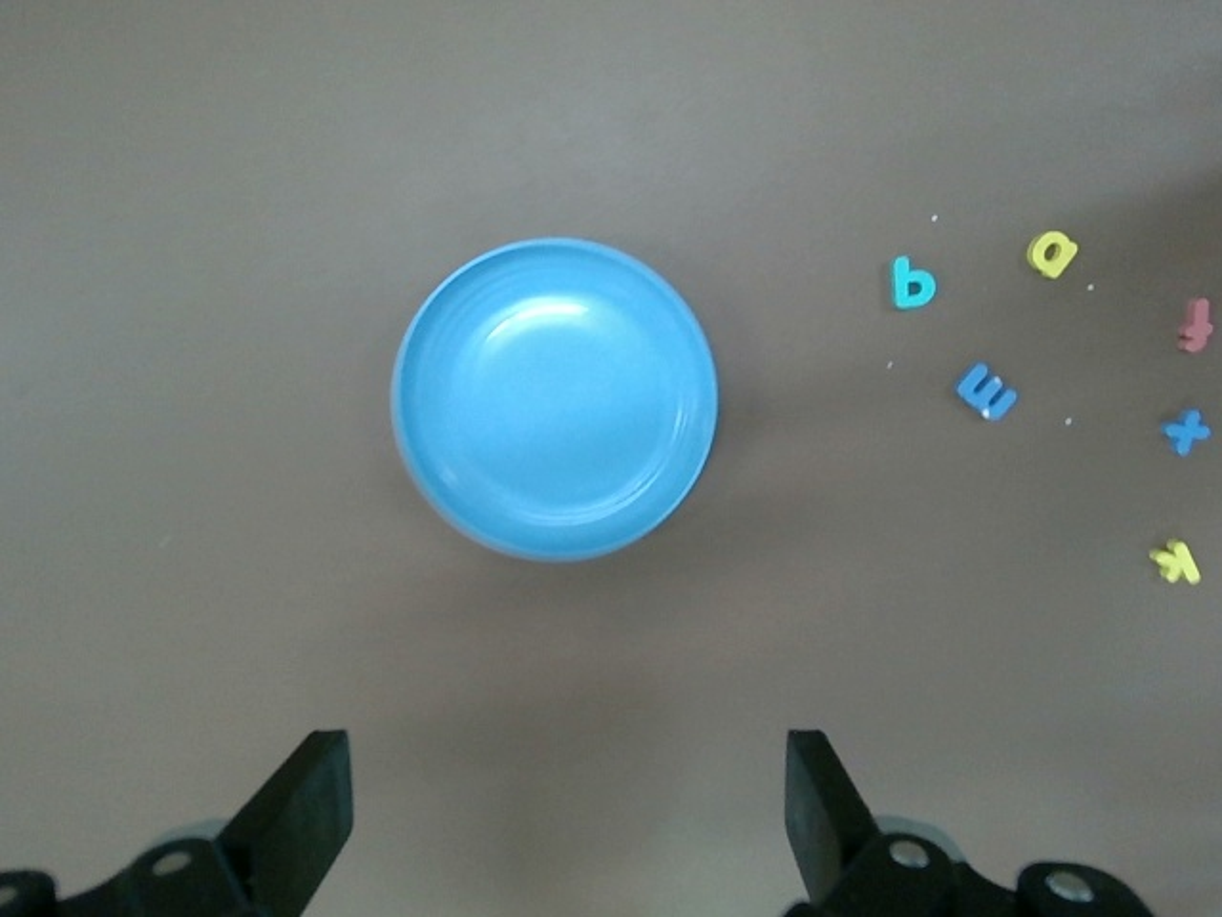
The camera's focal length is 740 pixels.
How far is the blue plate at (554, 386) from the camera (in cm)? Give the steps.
Physical size ~ 19.7 cm
Edges: (392, 399), (716, 399)
Apparent size = 716 - 392 = 324 px
Depth = focal length * physical size / apparent size = 740 * 19.7 / 324 = 45.0 cm
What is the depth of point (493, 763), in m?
0.54
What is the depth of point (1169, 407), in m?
0.49
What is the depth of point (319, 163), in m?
0.44
